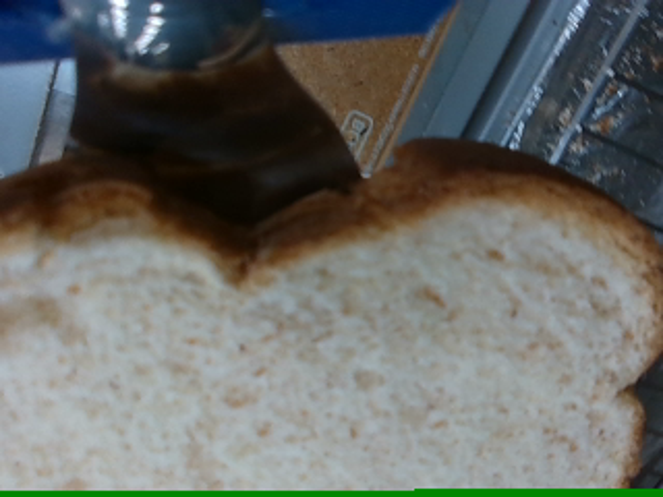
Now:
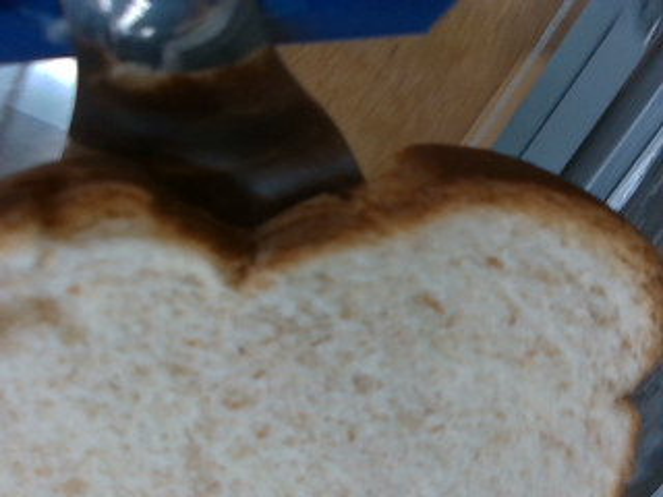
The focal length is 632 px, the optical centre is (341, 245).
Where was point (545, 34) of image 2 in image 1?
out of view
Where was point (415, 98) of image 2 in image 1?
out of view
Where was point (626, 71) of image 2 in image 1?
out of view
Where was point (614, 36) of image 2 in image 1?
out of view
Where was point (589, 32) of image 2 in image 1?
out of view
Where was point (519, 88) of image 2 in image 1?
out of view
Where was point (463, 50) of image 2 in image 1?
out of view
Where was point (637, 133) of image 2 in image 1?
out of view
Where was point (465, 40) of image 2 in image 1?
out of view
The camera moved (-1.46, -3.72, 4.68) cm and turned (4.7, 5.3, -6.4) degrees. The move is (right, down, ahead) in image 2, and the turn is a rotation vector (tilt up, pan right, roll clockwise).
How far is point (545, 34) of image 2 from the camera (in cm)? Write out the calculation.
In image 1: out of view, so can't triangulate
Depth ≈ 19.5 cm
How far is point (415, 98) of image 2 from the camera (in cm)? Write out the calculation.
In image 1: out of view, so can't triangulate
Depth ≈ 25.9 cm
